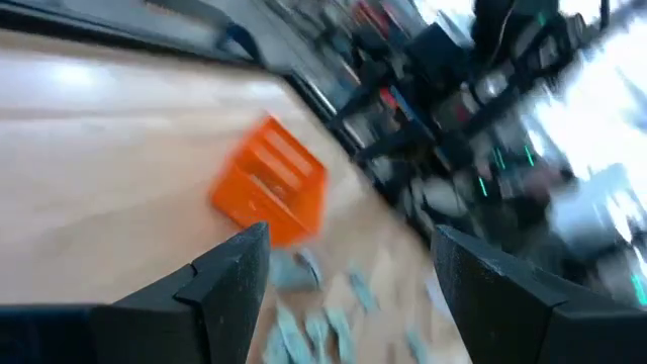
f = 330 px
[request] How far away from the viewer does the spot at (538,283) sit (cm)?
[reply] about 6.8 centimetres
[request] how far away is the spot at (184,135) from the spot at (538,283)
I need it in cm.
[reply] about 35.4 centimetres
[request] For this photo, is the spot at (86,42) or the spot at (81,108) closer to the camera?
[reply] the spot at (81,108)
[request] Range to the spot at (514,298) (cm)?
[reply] about 6.8 centimetres
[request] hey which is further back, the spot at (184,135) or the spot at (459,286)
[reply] the spot at (184,135)
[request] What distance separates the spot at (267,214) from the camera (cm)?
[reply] about 31.1 centimetres
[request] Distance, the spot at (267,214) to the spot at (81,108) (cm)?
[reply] about 18.0 centimetres
